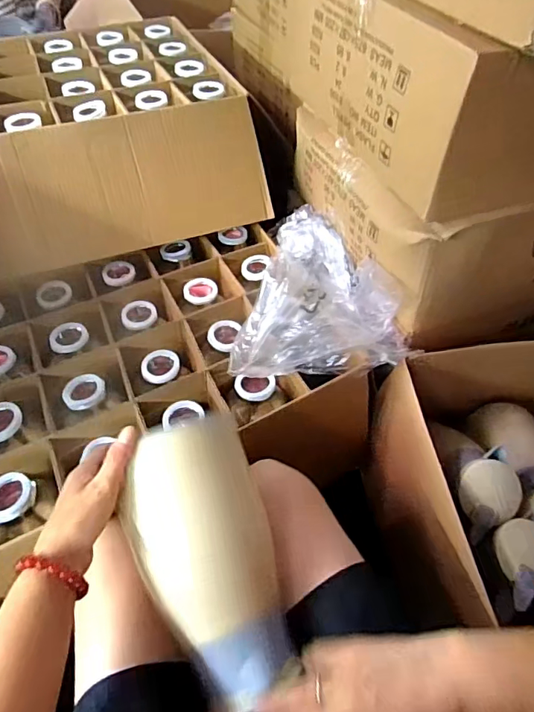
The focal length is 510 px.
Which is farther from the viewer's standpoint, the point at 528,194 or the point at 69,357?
the point at 69,357

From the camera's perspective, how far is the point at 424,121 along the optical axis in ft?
1.90

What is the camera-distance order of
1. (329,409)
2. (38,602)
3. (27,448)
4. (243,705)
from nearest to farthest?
(38,602), (243,705), (27,448), (329,409)

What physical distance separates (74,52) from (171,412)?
0.81 meters

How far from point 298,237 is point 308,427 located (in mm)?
330

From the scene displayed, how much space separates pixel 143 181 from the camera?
0.85m

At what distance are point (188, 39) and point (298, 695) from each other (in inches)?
46.21

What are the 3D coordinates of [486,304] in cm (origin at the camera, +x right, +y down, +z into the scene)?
(38.1, -9.3, 87.7)

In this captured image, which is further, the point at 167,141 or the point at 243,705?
the point at 167,141

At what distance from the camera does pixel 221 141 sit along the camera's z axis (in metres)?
0.88

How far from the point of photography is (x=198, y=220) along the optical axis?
896mm

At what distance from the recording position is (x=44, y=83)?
88.1 cm

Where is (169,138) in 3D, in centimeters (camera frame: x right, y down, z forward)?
(-16.7, -37.5, 84.7)

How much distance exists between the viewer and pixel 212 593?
0.47 m

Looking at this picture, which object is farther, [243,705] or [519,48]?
[519,48]

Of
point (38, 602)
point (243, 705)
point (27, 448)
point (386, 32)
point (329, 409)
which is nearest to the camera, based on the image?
point (38, 602)

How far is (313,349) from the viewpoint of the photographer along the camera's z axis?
0.69 metres

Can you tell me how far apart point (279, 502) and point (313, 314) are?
0.30m

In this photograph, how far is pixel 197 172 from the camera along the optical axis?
0.88 m

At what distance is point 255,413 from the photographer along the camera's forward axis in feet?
2.44

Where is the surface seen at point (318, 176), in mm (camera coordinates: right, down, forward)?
(90, -319, 872)

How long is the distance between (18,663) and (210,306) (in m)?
0.57

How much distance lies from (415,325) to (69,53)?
877mm
